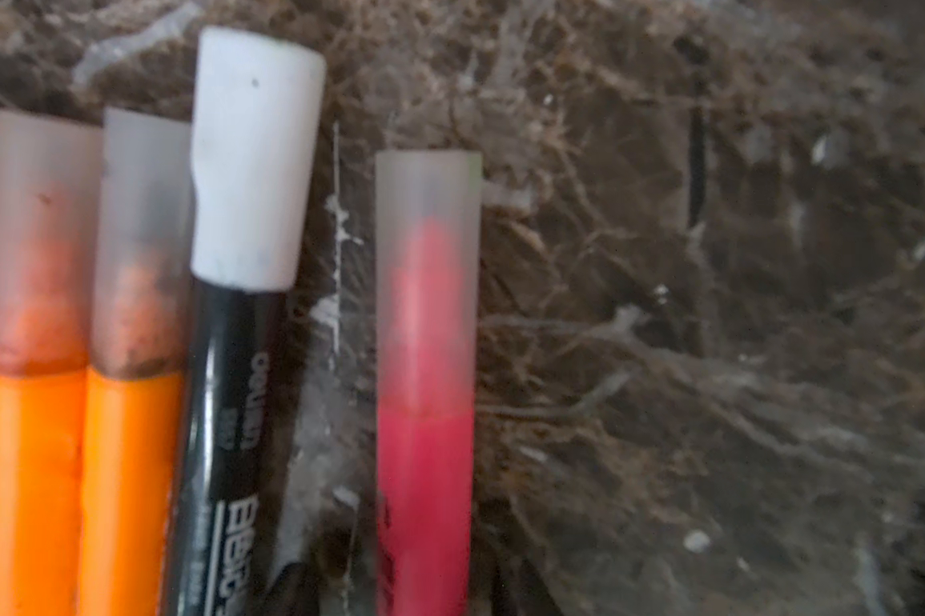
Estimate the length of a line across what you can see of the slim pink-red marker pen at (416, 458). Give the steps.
True size: about 1.5 cm
Opposite edges: (376, 458), (473, 458)
Size in pixels = 473 - 376 = 97 px
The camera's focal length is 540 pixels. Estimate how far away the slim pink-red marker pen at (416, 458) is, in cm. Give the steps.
Distance from the camera = focal length * true size / size in pixels = 540 * 1.5 / 97 = 8.4 cm
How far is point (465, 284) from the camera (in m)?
0.076
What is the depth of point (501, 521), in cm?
9.5
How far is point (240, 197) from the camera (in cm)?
7.3
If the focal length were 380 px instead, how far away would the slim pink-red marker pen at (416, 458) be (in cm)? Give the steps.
Distance from the camera = focal length * true size / size in pixels = 380 * 1.5 / 97 = 5.9 cm
